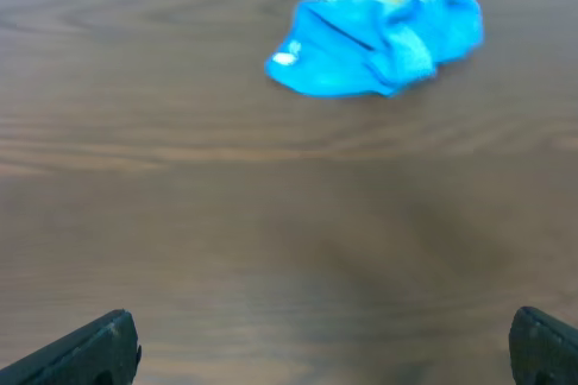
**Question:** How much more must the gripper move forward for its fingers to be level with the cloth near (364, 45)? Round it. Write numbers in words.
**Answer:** fourteen inches

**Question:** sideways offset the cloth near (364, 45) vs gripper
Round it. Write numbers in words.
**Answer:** two inches right

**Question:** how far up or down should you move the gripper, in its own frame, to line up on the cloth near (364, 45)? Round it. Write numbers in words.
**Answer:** two inches up

